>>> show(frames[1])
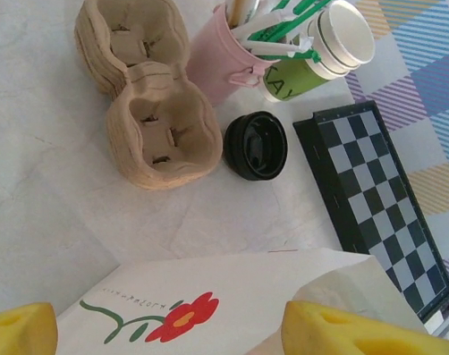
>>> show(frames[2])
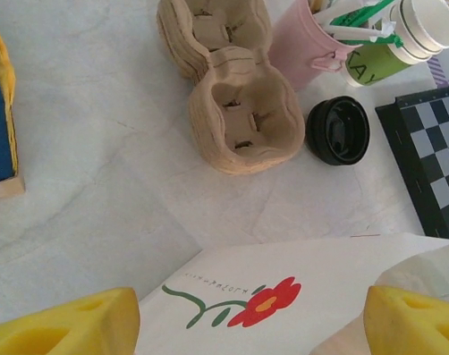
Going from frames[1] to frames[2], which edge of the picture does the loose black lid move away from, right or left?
Left

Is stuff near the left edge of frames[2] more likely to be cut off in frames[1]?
Yes

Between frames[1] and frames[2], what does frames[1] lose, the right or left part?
Left

